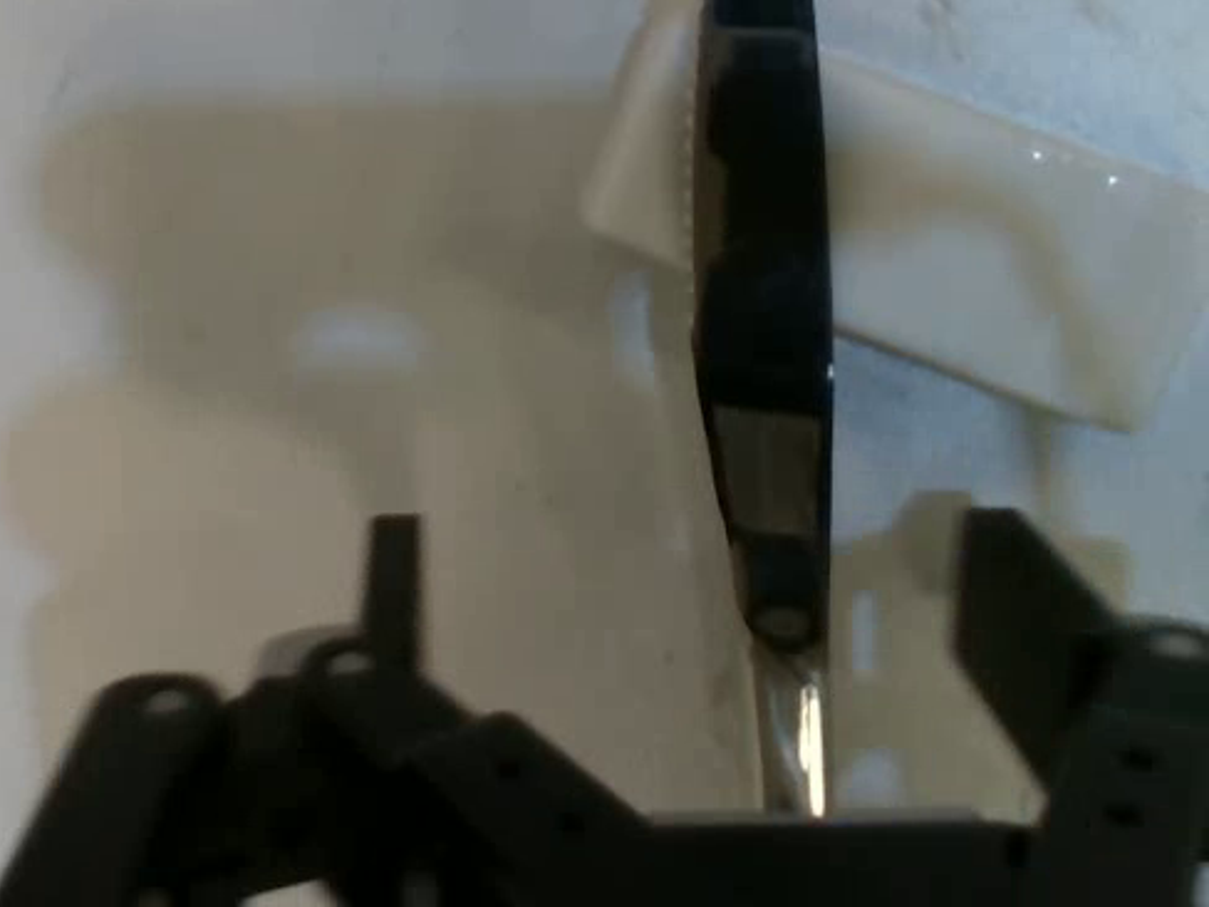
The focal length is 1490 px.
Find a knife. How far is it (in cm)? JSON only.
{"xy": [759, 194], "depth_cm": 17.2}
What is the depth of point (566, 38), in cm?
20.9
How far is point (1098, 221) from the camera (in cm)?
19.2
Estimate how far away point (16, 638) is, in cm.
22.9
